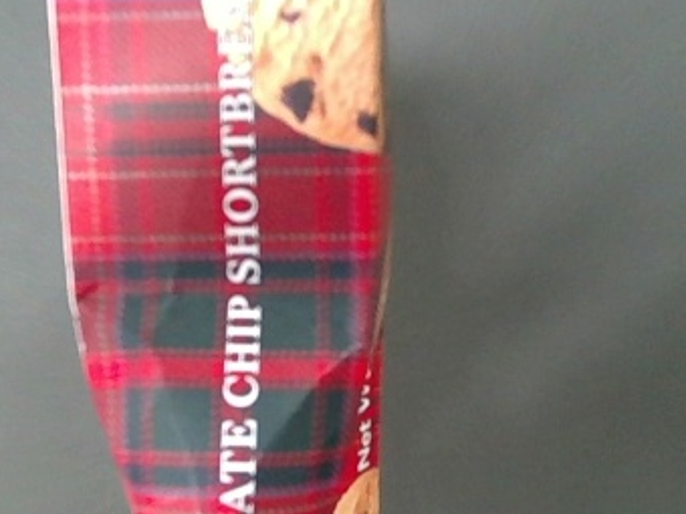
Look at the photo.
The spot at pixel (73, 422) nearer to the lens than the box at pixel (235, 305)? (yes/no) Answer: No
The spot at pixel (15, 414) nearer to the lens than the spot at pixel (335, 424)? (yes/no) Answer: No
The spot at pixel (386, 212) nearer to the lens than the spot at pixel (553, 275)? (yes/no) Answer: Yes
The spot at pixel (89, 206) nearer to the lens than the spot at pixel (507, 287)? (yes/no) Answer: Yes
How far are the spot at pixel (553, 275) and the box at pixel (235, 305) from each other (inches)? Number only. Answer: 5.6
